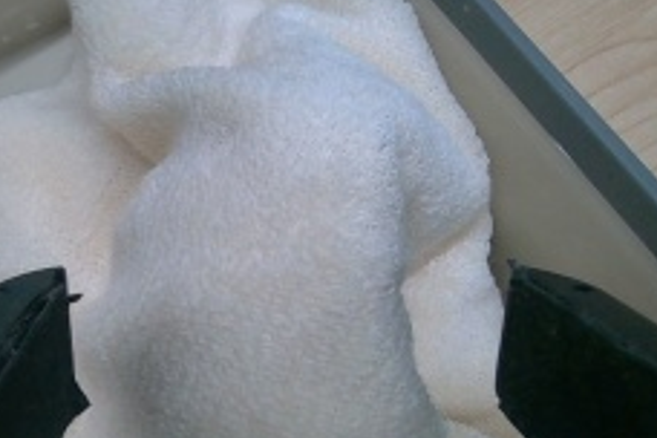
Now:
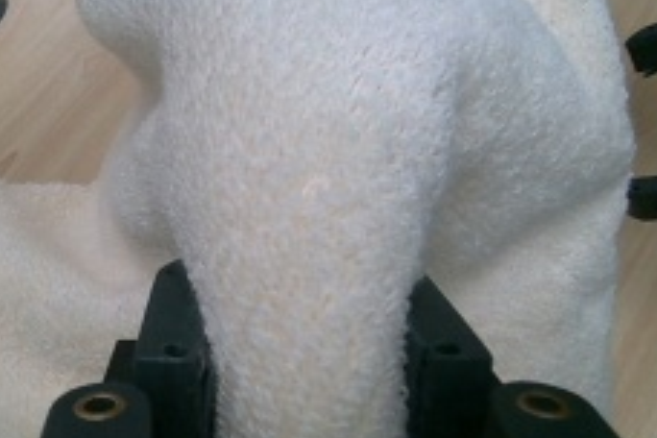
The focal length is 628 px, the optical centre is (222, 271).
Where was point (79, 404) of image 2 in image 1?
on the gripper
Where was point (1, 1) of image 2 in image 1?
out of view
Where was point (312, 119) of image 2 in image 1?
moved
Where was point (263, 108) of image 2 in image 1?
moved
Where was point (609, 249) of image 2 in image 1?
moved
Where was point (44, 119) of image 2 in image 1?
out of view
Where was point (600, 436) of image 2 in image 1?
on the gripper
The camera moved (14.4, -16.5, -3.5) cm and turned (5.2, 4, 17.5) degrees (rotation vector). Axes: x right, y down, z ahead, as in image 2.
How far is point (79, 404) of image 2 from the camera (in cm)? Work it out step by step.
In image 1: it moves with the camera, so can't triangulate
Estimated depth ≈ 7.2 cm
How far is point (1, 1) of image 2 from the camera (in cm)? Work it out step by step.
In image 1: out of view, so can't triangulate
Estimated depth ≈ 40.9 cm
